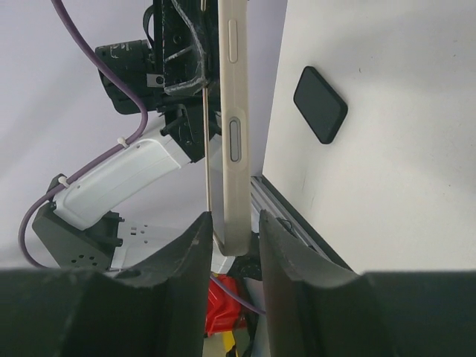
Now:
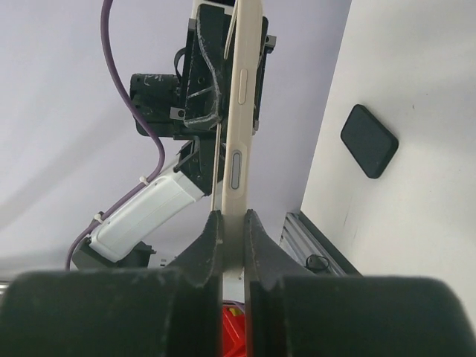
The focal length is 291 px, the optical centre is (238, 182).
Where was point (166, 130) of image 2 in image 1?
moved
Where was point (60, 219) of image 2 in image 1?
[13, 214]
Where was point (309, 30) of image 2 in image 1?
out of view
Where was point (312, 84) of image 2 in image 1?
[262, 43]
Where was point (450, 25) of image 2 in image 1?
out of view
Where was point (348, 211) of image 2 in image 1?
[305, 176]
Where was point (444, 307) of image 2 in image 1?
on the gripper
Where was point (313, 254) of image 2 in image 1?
[277, 218]
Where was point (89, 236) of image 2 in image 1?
moved
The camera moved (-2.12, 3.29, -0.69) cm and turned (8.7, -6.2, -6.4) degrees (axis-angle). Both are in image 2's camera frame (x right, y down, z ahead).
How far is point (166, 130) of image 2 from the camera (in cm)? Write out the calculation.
Match in image 1: it moved, so can't triangulate
Depth ≈ 34.5 cm
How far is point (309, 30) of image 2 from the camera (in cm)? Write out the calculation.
Match in image 1: out of view, so can't triangulate
Depth ≈ 70.5 cm
